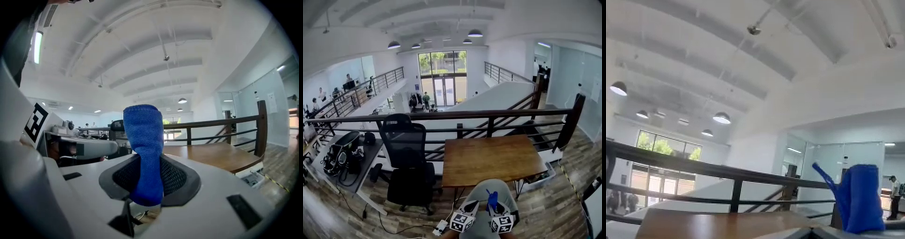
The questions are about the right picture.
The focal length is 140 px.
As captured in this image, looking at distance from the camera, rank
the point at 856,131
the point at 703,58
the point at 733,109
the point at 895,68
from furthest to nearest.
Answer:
the point at 733,109 → the point at 703,58 → the point at 856,131 → the point at 895,68

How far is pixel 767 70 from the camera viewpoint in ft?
13.051

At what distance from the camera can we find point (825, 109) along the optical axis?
98.61 inches

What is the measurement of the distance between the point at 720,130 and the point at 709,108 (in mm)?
1075

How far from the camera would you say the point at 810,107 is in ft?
9.556

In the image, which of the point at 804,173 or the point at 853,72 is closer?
the point at 853,72

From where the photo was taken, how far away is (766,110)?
15.405 feet

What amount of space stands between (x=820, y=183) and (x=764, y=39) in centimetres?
308.3

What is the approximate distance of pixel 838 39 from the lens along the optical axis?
238.3cm

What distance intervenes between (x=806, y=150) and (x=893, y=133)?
2.807 m

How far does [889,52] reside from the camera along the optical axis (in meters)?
1.759

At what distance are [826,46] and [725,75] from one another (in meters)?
2.954

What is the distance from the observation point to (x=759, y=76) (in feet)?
14.095

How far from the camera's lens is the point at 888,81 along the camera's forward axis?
1589 mm

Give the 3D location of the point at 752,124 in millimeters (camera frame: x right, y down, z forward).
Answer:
(-102, 160, 5222)

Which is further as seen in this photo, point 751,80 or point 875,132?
point 751,80

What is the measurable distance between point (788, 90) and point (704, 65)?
2.521m

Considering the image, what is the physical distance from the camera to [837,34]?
230.3 cm

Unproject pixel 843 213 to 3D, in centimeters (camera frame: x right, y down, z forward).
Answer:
(9.0, 9.9, 11.0)

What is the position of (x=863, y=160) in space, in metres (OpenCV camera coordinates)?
(2.853, 1.001, 2.974)

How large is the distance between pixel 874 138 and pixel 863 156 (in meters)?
0.599

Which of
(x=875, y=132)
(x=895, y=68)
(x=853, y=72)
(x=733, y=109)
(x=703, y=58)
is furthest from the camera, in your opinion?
(x=733, y=109)

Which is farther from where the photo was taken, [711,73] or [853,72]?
[711,73]
